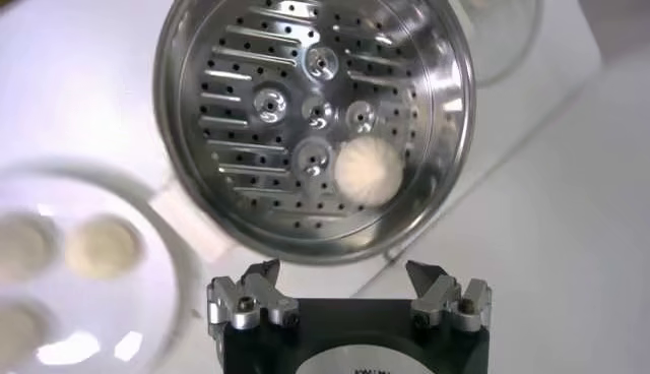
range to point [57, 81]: 42 centimetres
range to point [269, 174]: 36 centimetres
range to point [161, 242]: 45 centimetres
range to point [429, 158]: 39 centimetres
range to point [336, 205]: 38 centimetres
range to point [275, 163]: 36 centimetres
